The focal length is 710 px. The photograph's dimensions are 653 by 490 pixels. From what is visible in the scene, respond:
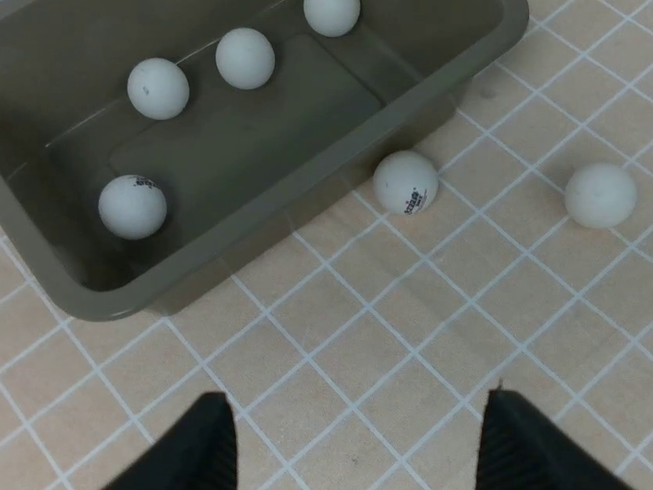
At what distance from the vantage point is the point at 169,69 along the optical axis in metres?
0.477

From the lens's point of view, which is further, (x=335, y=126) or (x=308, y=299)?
(x=335, y=126)

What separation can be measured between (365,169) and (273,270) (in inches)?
3.34

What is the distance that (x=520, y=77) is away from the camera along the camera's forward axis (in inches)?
19.55

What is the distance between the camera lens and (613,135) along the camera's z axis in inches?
18.42

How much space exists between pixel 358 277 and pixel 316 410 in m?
0.086

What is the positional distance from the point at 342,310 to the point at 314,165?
101 mm

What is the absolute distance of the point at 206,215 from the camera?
45.9 cm

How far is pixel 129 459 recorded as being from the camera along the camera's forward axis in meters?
0.391

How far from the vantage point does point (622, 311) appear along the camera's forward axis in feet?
1.342

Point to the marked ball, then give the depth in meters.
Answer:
[406,182], 0.421 meters

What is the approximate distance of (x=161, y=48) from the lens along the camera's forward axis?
50.7 centimetres

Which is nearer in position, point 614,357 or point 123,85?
point 614,357

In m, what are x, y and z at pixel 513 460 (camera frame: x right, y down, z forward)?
(0.025, 0.029, 0.095)

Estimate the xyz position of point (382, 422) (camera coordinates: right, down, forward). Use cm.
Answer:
(3.1, 9.9, 39.0)

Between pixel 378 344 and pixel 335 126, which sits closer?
pixel 378 344

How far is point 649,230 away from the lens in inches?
17.03
